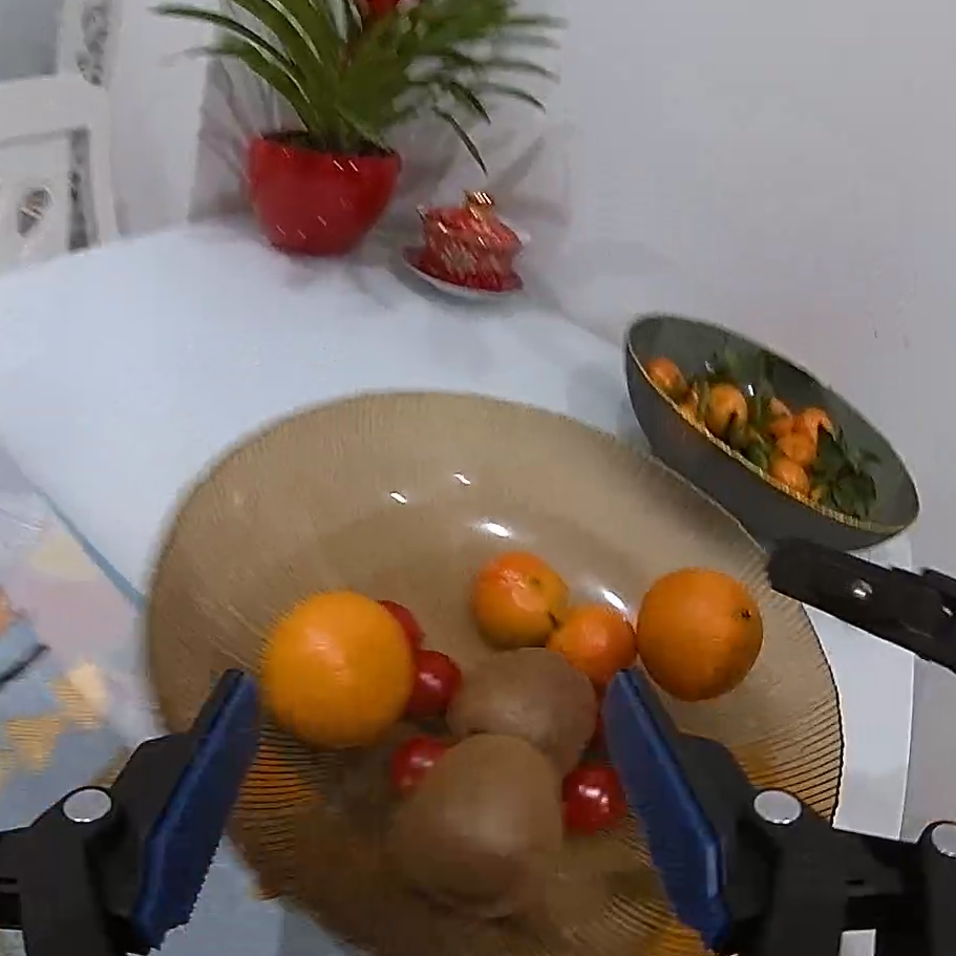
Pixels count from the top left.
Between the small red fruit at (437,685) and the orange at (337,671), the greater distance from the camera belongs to the small red fruit.
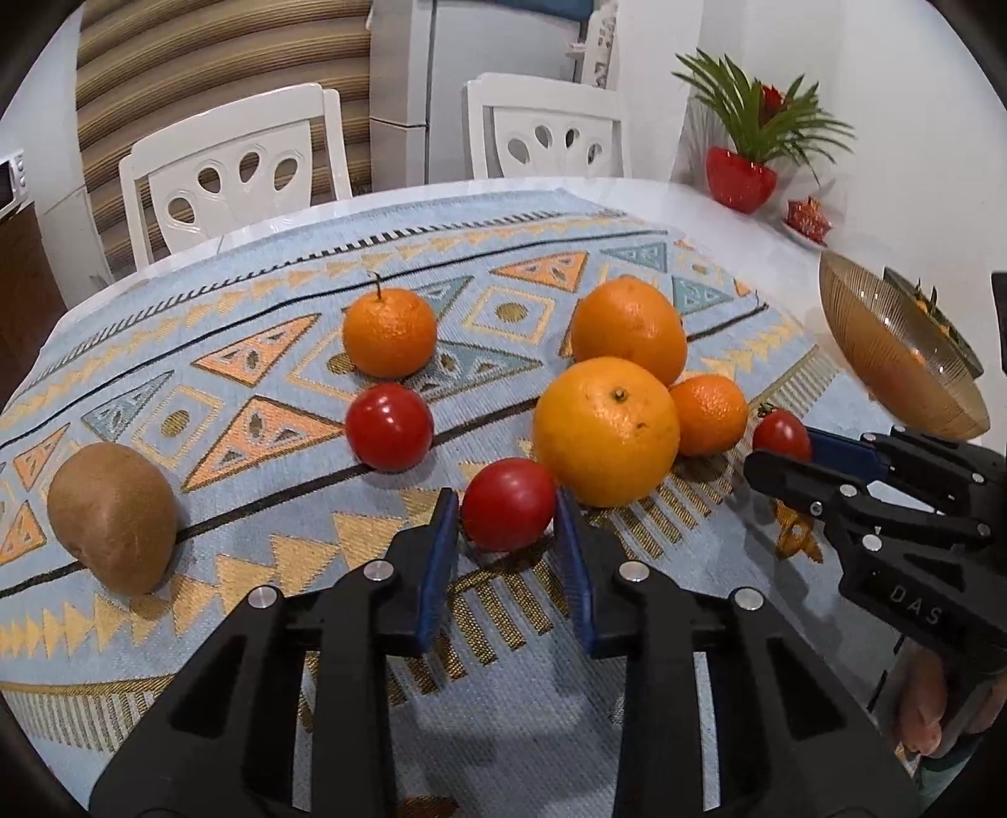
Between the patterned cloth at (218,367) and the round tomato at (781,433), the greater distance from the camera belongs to the patterned cloth.
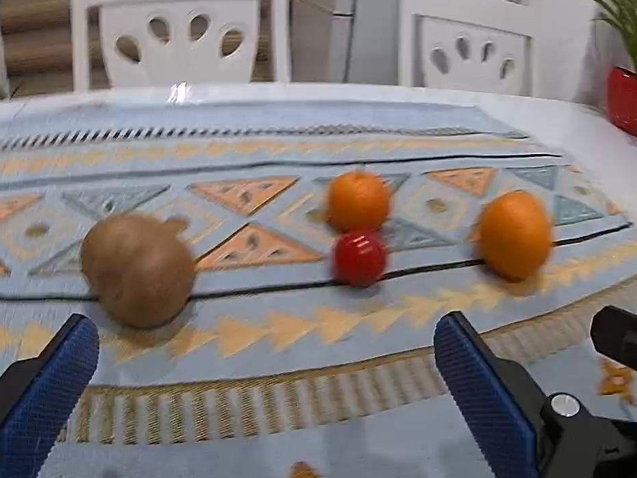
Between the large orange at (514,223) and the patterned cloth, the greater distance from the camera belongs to the large orange.
